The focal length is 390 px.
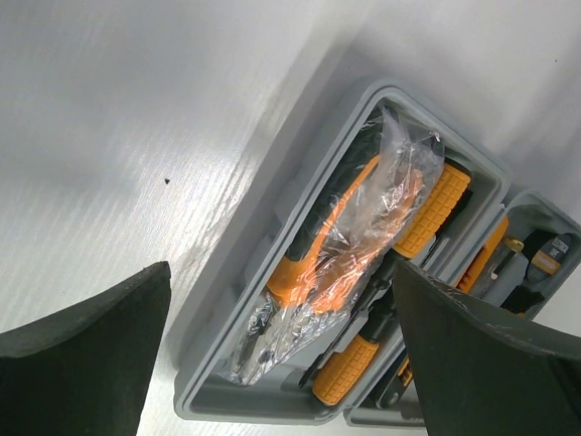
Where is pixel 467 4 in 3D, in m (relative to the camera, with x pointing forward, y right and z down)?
(0.182, 0.082, -0.098)

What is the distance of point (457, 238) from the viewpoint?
22.3cm

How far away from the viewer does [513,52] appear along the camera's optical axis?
0.206 metres

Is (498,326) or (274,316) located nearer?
(498,326)

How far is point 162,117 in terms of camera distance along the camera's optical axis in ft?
0.502

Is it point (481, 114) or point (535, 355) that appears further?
point (481, 114)

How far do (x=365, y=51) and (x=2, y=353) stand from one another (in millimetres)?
165

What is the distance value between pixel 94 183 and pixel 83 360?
0.296ft

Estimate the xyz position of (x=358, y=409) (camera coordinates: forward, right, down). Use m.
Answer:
(0.269, 0.047, 0.130)

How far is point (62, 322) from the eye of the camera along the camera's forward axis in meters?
0.087

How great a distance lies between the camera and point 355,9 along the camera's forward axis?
0.532 feet

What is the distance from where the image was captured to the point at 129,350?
109 mm

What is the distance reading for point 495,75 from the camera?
20.8 centimetres

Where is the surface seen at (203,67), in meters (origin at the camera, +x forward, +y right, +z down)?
(0.150, -0.033, -0.058)

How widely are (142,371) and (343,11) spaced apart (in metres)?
0.153

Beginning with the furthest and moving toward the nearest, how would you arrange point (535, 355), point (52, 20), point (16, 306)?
point (16, 306) → point (52, 20) → point (535, 355)

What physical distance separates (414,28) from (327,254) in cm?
10.8

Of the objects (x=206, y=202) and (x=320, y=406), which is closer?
(x=206, y=202)

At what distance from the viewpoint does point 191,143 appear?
16.2cm

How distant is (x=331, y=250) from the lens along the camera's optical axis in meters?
0.182

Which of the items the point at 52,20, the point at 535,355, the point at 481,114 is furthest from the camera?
the point at 481,114

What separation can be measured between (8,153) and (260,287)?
0.110 meters

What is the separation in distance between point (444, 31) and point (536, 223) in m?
0.153
